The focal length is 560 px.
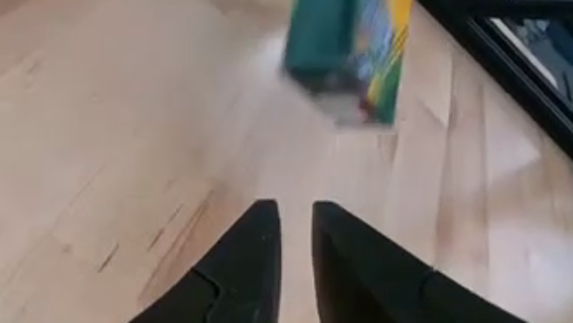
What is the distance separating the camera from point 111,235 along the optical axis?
19.6 cm

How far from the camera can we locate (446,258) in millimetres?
342

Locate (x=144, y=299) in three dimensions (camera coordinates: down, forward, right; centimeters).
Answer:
(4.8, 19.3, -5.0)

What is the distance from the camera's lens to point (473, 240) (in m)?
0.38

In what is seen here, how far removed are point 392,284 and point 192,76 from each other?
214 millimetres

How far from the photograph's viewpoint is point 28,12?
222mm

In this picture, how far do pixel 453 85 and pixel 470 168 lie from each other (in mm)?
97

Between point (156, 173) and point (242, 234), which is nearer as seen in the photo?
point (242, 234)

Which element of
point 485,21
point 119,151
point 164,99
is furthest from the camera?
point 485,21

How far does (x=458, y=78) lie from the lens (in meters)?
0.52

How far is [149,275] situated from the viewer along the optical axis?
0.20 m

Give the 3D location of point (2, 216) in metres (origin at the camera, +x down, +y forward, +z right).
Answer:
(0.018, 0.174, -0.091)

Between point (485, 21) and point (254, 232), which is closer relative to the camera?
point (254, 232)

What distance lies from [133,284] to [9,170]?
0.06m

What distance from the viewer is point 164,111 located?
9.67 inches

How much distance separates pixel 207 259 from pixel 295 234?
7.28 inches

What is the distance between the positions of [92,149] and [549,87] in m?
0.56

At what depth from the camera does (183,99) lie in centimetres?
25.8

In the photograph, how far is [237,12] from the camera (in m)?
0.33

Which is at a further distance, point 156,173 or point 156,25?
point 156,25

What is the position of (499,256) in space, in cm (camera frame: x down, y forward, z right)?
(6.3, 39.0, 14.2)

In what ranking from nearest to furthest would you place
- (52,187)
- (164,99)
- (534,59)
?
(52,187) < (164,99) < (534,59)

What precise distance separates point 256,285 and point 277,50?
27.6cm
